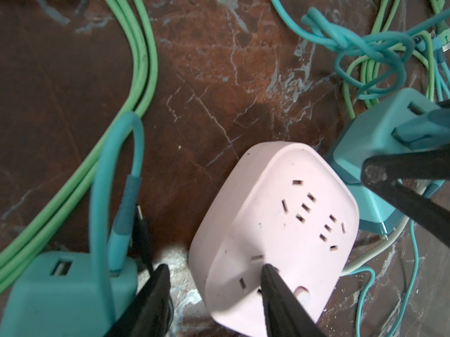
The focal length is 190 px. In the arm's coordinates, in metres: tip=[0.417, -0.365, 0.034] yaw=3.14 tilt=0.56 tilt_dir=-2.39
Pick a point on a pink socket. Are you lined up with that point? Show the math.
Pink socket: at (276, 233)
Spot straight below the gripper: (213, 276)
Gap right in the image: about 0.032 m
Gap up in the image: about 0.018 m
Image right, in the arm's axes = (cos(yaw), sin(yaw)) = (cos(3.14), sin(3.14)) = (-1.000, 0.002)
Image up, in the arm's axes = (-sin(yaw), cos(yaw)) = (-0.002, -1.000)
Move = gap right * image right + gap up * image up = 0.032 * (-1.000, 0.002) + 0.018 * (-0.002, -1.000) = (-0.032, -0.018) m
New position = tip + move = (0.417, -0.365) + (-0.032, -0.018) = (0.385, -0.383) m
Distance to move = sqrt((-0.032)^2 + (-0.018)^2) = 0.037 m
Lined up (within 0.02 m)? 0.037 >= 0.02, so no
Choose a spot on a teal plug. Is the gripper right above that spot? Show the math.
Teal plug: at (379, 137)
Spot straight below the gripper: (213, 276)
Gap right in the image: about 0.090 m
Gap up in the image: about 0.065 m
Image right, in the arm's axes = (cos(yaw), sin(yaw)) = (cos(3.14), sin(3.14)) = (-1.000, 0.002)
Image up, in the arm's axes = (-sin(yaw), cos(yaw)) = (-0.002, -1.000)
Move = gap right * image right + gap up * image up = 0.090 * (-1.000, 0.002) + 0.065 * (-0.002, -1.000) = (-0.090, -0.065) m
New position = tip + move = (0.417, -0.365) + (-0.090, -0.065) = (0.327, -0.430) m
Distance to move = sqrt((-0.090)^2 + (-0.065)^2) = 0.111 m
Lined up (within 0.02 m)? 0.111 >= 0.02, so no
